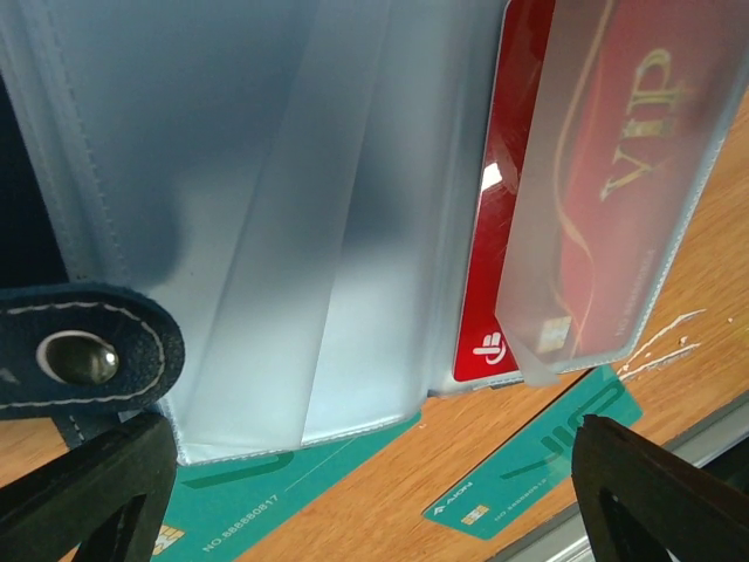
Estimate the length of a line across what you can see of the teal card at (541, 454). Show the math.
True size ≈ 8.4 cm
Edges: (453, 527), (624, 387)
Apparent size = sqrt((624 - 453)^2 + (527 - 387)^2) = 221 px
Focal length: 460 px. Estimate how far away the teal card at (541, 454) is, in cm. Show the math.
Distance from the camera = focal length * true size / apparent size = 460 * 8.4 / 221 = 17.5 cm
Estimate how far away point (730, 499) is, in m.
0.061
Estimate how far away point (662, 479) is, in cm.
6.6
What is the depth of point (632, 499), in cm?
7.3
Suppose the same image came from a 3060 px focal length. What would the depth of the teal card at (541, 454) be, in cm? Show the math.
Distance from the camera = focal length * true size / apparent size = 3060 * 8.4 / 221 = 116.3 cm
